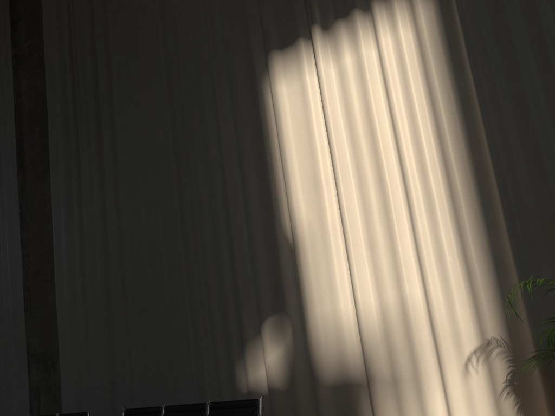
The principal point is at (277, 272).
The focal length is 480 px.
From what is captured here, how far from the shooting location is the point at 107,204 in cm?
671

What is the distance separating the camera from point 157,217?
20.0 feet

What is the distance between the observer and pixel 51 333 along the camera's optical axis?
739 cm

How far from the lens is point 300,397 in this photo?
15.6 feet

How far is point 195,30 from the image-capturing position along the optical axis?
19.3ft

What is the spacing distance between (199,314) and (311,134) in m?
2.37

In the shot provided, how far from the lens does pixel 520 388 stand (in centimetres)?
379

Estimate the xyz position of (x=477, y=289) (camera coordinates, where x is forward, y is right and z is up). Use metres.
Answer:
(3.93, 1.65, -0.14)

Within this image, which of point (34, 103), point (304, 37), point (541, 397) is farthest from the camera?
point (34, 103)

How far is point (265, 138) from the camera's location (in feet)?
17.1

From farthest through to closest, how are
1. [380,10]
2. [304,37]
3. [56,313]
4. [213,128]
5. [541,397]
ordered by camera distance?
[56,313], [213,128], [304,37], [380,10], [541,397]

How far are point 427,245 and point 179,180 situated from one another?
3.19 m

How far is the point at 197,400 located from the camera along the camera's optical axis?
5.45 meters

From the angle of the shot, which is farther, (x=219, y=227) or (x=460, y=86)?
(x=219, y=227)

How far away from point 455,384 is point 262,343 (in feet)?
6.47

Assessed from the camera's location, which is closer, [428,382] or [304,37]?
[428,382]

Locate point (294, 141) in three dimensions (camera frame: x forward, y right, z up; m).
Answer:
(5.04, 0.18, 1.39)

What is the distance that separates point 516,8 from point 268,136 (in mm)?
2543

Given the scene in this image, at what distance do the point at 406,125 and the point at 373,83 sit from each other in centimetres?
58

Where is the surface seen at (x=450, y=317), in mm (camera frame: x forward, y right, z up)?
(4059, 1476, -386)

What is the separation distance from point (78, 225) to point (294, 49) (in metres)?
3.91

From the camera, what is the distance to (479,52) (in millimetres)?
4114

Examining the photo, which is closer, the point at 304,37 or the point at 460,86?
the point at 460,86
